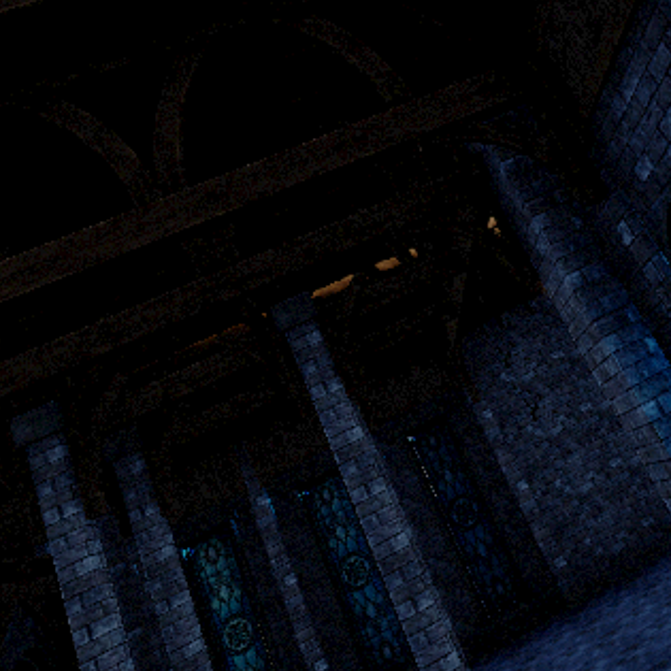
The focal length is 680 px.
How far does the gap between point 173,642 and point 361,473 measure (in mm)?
5140

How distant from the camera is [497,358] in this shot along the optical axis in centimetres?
1851

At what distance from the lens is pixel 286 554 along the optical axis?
1811 cm

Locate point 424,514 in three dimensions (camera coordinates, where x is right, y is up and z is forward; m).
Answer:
(2.44, -4.36, 18.10)

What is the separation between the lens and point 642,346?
22.6 ft

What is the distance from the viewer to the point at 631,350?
6.88m

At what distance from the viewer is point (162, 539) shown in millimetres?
13838

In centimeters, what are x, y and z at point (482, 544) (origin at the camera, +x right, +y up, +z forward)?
(388, -512, 1798)

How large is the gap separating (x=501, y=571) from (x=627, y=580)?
3.04 metres

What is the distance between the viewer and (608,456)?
691 inches

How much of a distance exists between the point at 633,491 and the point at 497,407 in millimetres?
4005

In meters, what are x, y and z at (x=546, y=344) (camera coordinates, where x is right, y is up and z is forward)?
(5.90, -0.19, 18.41)

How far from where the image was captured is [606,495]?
57.0ft

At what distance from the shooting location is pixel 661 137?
4.96m

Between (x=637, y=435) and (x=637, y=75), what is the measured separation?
4.06m

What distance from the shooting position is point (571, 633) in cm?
1494
